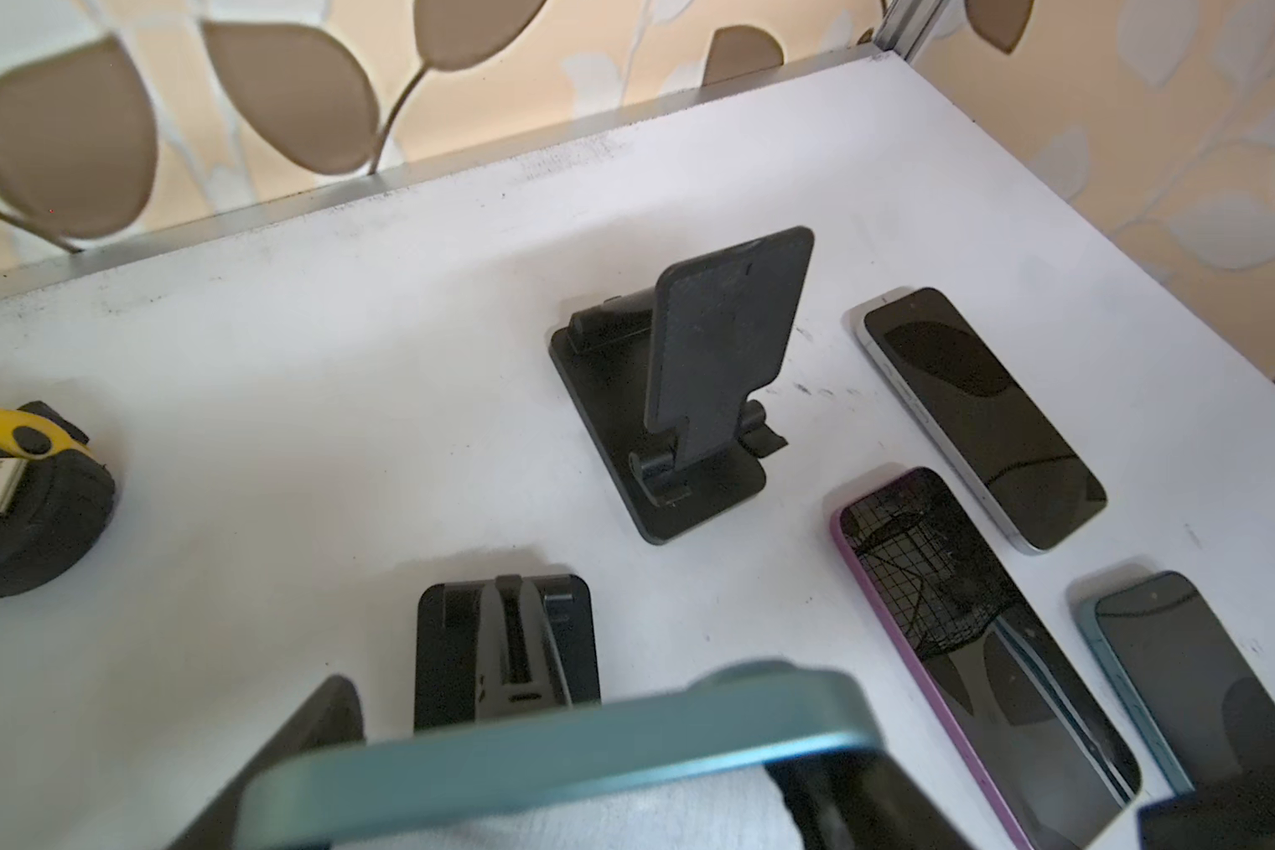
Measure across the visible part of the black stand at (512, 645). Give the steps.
Actual span ≈ 6.9 cm
Endpoints: (416, 659), (593, 635)
Span in pixels = sqrt((593 - 416)^2 + (659 - 635)^2) = 179 px
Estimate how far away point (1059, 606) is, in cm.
27.6
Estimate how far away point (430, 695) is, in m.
0.21
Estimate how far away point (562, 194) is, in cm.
35.5
